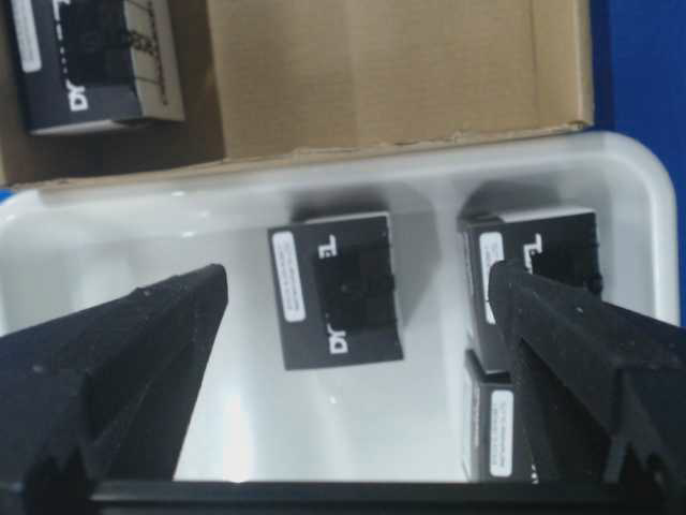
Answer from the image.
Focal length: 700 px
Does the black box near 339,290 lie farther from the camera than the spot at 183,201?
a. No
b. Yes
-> a
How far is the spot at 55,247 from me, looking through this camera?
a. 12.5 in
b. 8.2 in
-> a
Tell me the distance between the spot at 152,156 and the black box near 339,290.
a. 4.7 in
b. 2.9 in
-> a
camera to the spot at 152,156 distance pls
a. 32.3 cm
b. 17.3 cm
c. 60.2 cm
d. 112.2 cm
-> a
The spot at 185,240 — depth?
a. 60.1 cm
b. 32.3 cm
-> b
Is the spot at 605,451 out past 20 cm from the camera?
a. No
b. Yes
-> a
